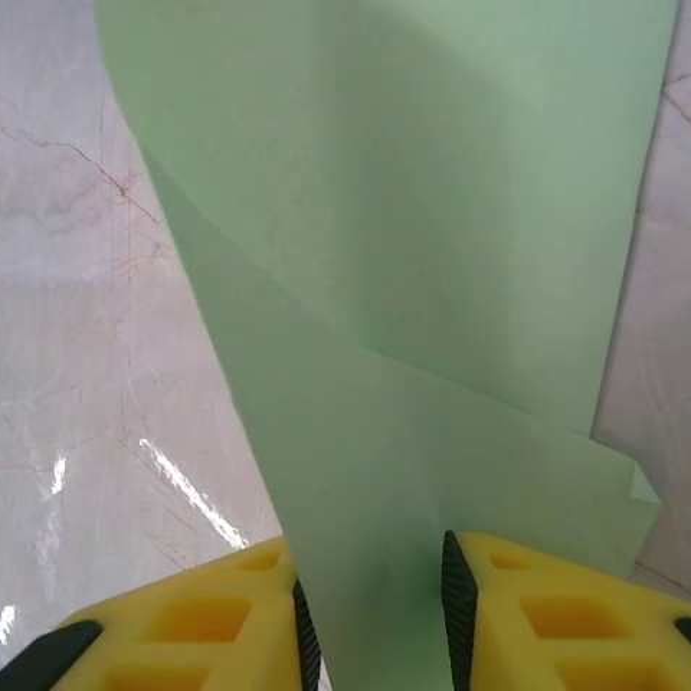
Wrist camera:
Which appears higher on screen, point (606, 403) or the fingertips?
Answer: In the camera image, point (606, 403) appears higher than the fingertips.
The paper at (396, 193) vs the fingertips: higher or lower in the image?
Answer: The paper at (396, 193) is higher in the image.
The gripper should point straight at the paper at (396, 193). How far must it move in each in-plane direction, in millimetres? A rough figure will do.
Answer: Move the gripper 2 millimetres right and 54 millimetres up.
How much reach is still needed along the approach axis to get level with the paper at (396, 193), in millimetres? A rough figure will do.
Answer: Looks like 29 millimetres.
